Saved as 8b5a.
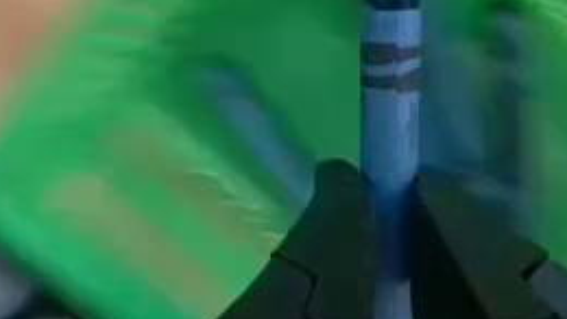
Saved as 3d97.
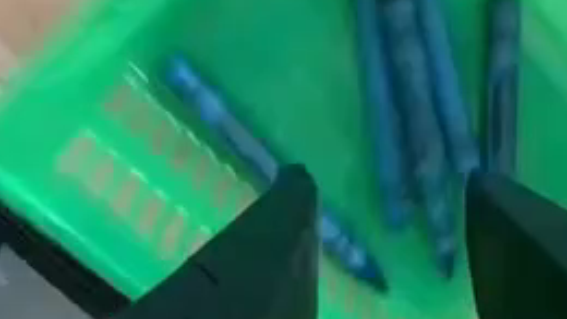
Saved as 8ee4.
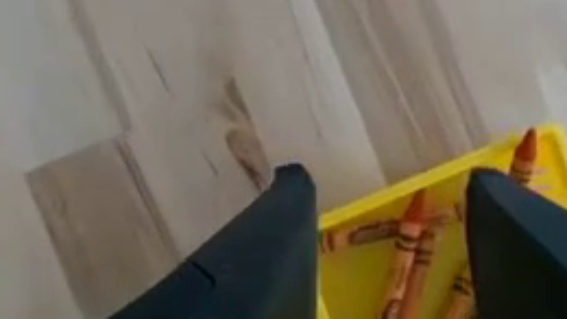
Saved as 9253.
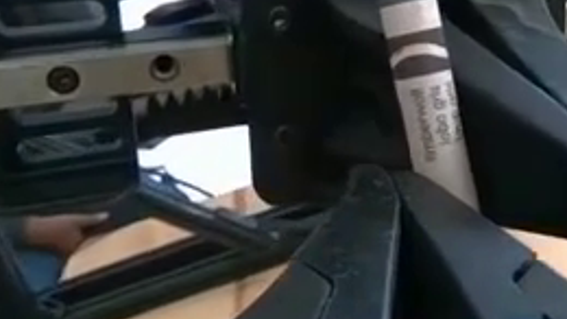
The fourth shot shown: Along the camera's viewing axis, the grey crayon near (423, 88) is 4.1 inches out.
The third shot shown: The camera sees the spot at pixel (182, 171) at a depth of 11.3 inches.
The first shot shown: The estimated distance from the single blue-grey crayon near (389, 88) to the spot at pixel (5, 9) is 5.3 inches.
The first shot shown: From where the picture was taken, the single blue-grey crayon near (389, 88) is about 3.6 inches away.
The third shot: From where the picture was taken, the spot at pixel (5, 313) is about 10.8 inches away.
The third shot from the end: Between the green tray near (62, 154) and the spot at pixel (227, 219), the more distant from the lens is the spot at pixel (227, 219).
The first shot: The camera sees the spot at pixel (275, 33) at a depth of 7.1 inches.
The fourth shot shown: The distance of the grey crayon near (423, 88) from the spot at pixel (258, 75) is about 1.7 inches.
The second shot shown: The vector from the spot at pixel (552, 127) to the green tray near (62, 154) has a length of 5.0 inches.
